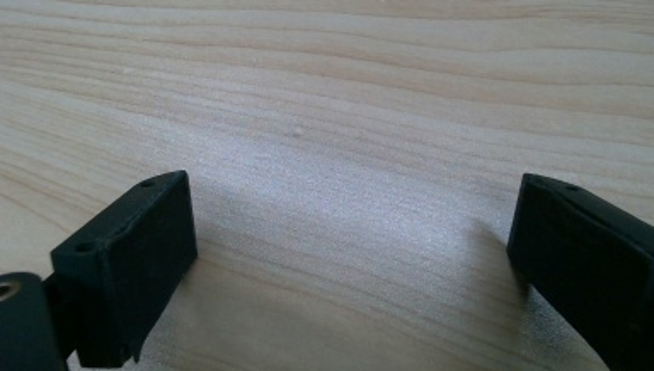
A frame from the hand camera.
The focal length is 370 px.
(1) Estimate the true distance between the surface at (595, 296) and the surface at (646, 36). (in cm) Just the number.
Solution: 12.5
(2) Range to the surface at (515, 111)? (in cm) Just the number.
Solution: 12.2
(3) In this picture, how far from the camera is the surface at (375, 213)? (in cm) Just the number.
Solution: 10.5
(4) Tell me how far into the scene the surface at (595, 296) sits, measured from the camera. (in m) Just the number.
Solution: 0.068
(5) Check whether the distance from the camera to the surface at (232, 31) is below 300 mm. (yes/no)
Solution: Yes.
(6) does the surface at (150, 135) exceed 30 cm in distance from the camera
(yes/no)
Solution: No.
